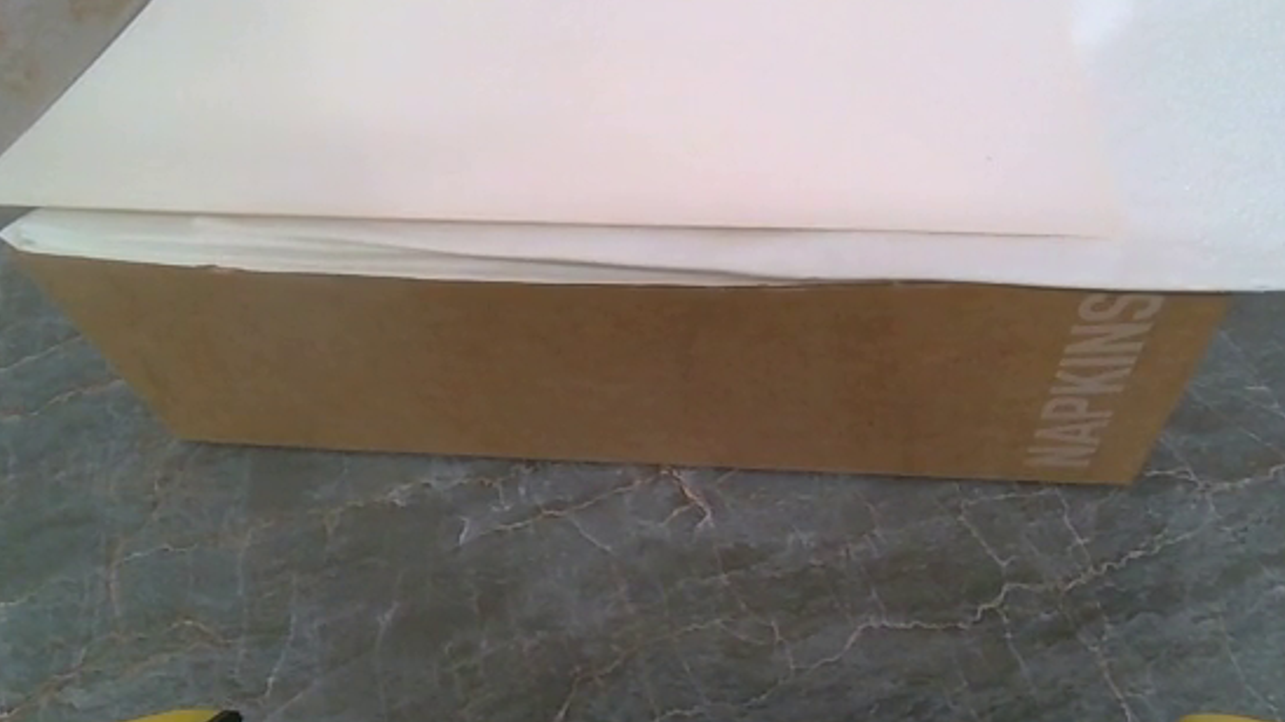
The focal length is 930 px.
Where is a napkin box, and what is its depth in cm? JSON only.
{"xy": [634, 355], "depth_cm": 16.0}
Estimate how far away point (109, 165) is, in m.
0.169
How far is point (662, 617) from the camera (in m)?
0.171
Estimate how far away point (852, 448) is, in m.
0.176
